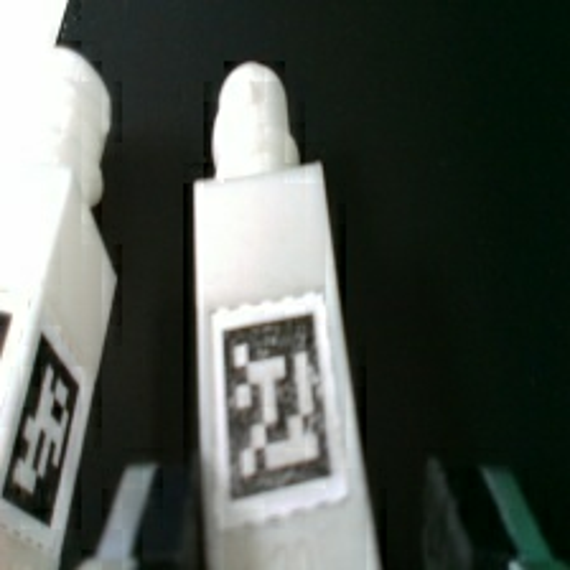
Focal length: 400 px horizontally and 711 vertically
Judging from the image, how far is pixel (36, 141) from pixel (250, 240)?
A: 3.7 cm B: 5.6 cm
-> B: 5.6 cm
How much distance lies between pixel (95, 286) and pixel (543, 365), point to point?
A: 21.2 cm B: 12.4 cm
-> B: 12.4 cm
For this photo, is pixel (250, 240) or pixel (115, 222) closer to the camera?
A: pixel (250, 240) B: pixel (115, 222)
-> A: pixel (250, 240)
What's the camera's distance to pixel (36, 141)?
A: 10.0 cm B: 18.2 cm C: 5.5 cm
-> A: 10.0 cm
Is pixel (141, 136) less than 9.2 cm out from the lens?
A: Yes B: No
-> B: No
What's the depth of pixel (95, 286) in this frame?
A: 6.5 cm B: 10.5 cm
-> B: 10.5 cm
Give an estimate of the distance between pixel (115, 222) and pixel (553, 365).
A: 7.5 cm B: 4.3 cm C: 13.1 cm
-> C: 13.1 cm
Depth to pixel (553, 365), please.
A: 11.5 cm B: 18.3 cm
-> A: 11.5 cm
